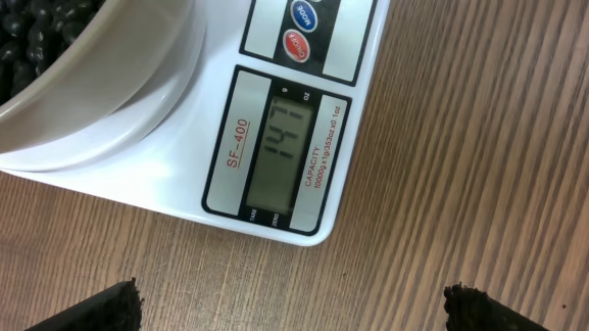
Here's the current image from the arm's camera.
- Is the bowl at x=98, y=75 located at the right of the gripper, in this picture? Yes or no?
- no
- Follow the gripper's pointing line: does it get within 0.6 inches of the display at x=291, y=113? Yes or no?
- no
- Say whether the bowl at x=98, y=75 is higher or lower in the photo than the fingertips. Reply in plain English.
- In the photo, the bowl at x=98, y=75 appears higher than the fingertips.
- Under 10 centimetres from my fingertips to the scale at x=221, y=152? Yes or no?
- yes
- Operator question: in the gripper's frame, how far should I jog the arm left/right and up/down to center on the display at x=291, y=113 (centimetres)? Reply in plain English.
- The sideways and vertical offset from the gripper's axis to the display at x=291, y=113 is 0.4 centimetres left and 3.4 centimetres up.
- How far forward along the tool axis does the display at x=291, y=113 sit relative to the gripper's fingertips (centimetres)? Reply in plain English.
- To be level with the display at x=291, y=113, the gripper must still advance 8.1 centimetres.
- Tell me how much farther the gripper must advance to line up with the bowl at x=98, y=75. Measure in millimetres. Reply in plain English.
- Looking down the gripper's axis, the fingertips are behind the bowl at x=98, y=75 by 13 millimetres.
